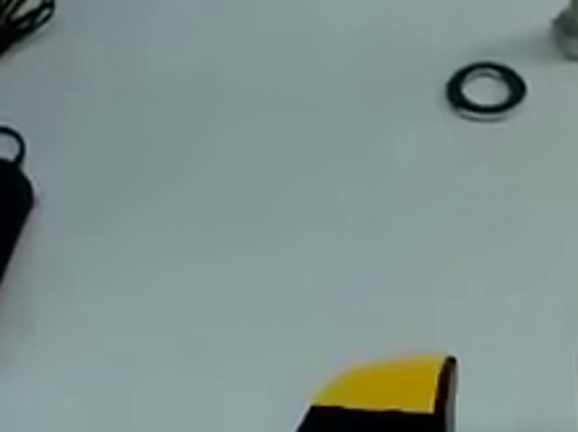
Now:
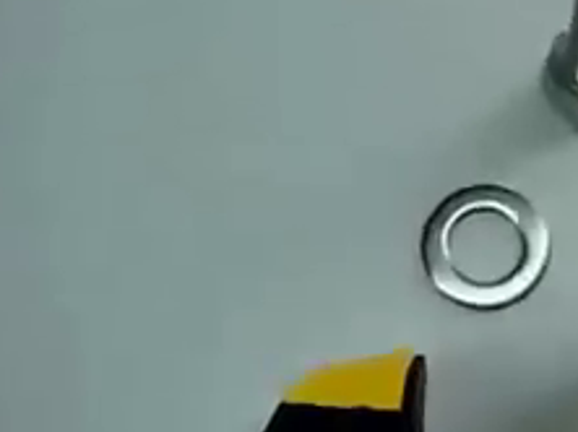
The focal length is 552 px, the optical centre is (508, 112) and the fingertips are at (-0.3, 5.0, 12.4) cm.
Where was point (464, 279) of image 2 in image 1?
[470, 106]
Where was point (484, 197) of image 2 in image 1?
[495, 71]
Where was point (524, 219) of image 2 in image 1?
[516, 86]
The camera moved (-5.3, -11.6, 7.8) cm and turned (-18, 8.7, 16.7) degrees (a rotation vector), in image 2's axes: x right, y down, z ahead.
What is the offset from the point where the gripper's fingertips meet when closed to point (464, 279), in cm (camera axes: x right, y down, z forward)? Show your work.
Same point in image 1: (470, 106)
Lens distortion: small
With the camera's turn undone = (470, 106) rotated by (18, -8.7, -16.7) degrees = (354, -49)
Parallax in y = -49 - 279 = -328 px
Pixels from centre = -49 - 112 = -161 px
Depth = (focal length * move down - pixels from centre * move ahead) / parallax = (552 * (-11.6) - (-161) * 7.8) / (-328) = (-6403.2 - (-1255.8)) / (-328) = -5147.4 / (-328) = 15.7 cm
Right of the camera ~ -1.3 cm
Down from the camera ~ 4.9 cm
Offset = (right, down, depth) - fingertips = (-1.3, 4.9, 15.7) - (-0.3, 5.0, 12.4) = (-1.0, -0.1, 3.3) cm
Is that point where the fingertips would close? no
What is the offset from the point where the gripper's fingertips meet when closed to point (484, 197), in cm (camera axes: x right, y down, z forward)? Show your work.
Same point in image 1: (495, 71)
Lens distortion: small
With the camera's turn undone = (495, 71) rotated by (18, -8.7, -16.7) degrees = (367, -95)
Parallax in y = -95 - 197 = -292 px
Pixels from centre = -95 - 112 = -207 px
Depth = (focal length * move down - pixels from centre * move ahead) / parallax = (552 * (-11.6) - (-207) * 7.8) / (-292) = (-6403.2 - (-1614.6)) / (-292) = -4788.6 / (-292) = 16.4 cm
Right of the camera = (x - centre x) * depth / focal length = (484 - 508) * 16.4 / 552 = -0.7 cm
Down from the camera = (y - centre y) * depth / focal length = (197 - 112) * 16.4 / 552 = 2.5 cm
Offset = (right, down, depth) - fingertips = (-0.7, 2.5, 16.4) - (-0.3, 5.0, 12.4) = (-0.4, -2.5, 4.0) cm
Is that point where the fingertips would close? no
